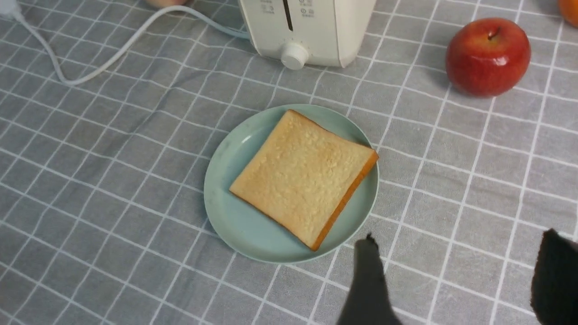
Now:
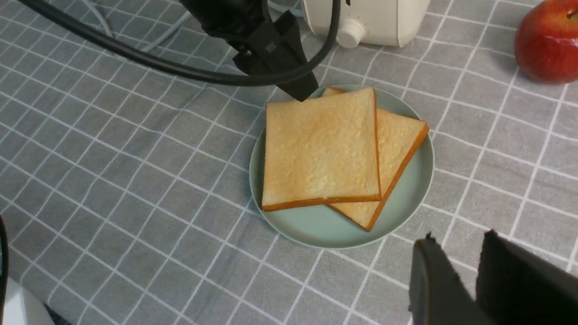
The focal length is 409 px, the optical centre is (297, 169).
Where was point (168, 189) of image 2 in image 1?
[122, 215]
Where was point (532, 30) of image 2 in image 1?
[459, 51]
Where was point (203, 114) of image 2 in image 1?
[155, 138]
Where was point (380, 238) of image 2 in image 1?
[334, 249]
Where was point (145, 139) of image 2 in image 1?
[96, 165]
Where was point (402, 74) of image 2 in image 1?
[346, 92]
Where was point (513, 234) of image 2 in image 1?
[454, 238]
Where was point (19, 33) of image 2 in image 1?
out of view
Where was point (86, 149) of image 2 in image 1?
[35, 178]
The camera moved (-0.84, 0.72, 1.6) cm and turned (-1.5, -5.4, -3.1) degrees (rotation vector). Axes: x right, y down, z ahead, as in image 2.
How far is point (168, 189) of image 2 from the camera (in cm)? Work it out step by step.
Match in image 1: (122, 215)
Lens distortion: small
Corrected for the turn = (122, 215) rotated by (1.5, 5.4, 3.1) degrees = (164, 195)
Parallax in y = 195 - 189 = 6 px, too small to triangulate
Depth ≈ 46.7 cm
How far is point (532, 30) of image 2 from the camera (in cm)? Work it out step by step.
Match in image 1: (459, 51)
Lens distortion: small
Corrected for the turn = (459, 51) rotated by (1.5, 5.4, 3.1) degrees = (514, 44)
Parallax in x = 514 - 532 = -18 px
Pixels from centre = 514 - 297 = 217 px
Depth = (focal length * move right - pixels from centre * move ahead) / parallax = (409 * (-0.84) - 217 * 1.6) / (-18) = (-343.56 - 347.2) / (-18) = -690.76 / (-18) = 38.4 cm
